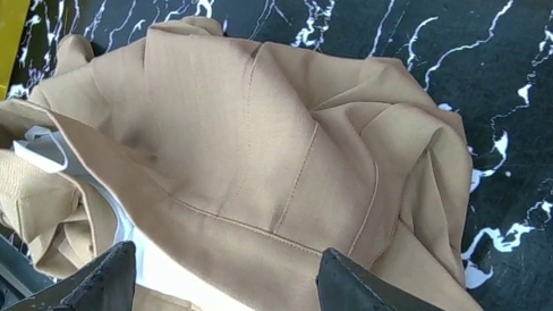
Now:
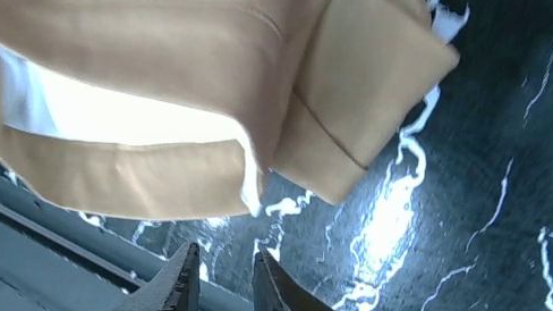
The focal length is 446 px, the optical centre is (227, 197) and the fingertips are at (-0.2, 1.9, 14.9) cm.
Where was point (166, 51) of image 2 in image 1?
[275, 278]
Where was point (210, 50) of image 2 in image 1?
[309, 287]
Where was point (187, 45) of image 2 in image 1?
[292, 278]
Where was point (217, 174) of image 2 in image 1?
out of view
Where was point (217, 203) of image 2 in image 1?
out of view
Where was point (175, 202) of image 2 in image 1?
out of view
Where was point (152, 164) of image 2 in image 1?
out of view
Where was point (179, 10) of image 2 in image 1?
[288, 247]
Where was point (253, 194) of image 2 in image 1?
out of view
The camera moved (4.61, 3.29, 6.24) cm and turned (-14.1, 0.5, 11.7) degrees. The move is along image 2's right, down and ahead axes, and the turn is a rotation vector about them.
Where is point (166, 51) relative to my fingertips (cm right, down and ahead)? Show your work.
In image 1: (275, 278)
Lens distortion: small
With the camera's turn undone = (275, 278) rotated by (14.1, -0.5, -11.7) degrees = (275, 157)
Parallax in x = 275 - 166 = 109 px
Pixels from centre = 275 - 227 = 48 px
Depth = (focal length · move right - pixels from centre · move ahead) / parallax = (446 · 4.61 - 48 · 6.24) / 109 = (2056.06 - 299.52) / 109 = 1756.54 / 109 = 16.1 cm
Right of the camera = (x - centre x) · depth / focal length = (166 - 227) · 16.1 / 446 = -2.2 cm
Down from the camera = (y - centre y) · depth / focal length = (51 - 197) · 16.1 / 446 = -5.3 cm
From the fingertips = (right, down, depth) - fingertips = (-2.2, -5.3, 16.1) - (-0.2, 1.9, 14.9) = (-2.0, -7.2, 1.2) cm
Is that point where the fingertips would close? no
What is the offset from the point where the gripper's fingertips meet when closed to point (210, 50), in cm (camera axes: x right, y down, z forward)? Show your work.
In image 1: (309, 287)
Lens distortion: small
With the camera's turn undone = (309, 287) rotated by (14.1, -0.5, -11.7) degrees = (309, 159)
Parallax in y = 159 - 50 = 109 px
Pixels from centre = 159 - 197 = -38 px
Depth = (focal length · move down - pixels from centre · move ahead) / parallax = (446 · 3.29 - (-38) · 6.24) / 109 = (1467.34 - (-237.12)) / 109 = 1704.46 / 109 = 15.6 cm
Right of the camera = (x - centre x) · depth / focal length = (210 - 227) · 15.6 / 446 = -0.6 cm
Down from the camera = (y - centre y) · depth / focal length = (50 - 197) · 15.6 / 446 = -5.1 cm
From the fingertips = (right, down, depth) - fingertips = (-0.6, -5.1, 15.6) - (-0.2, 1.9, 14.9) = (-0.4, -7.0, 0.7) cm
Is that point where the fingertips would close? no
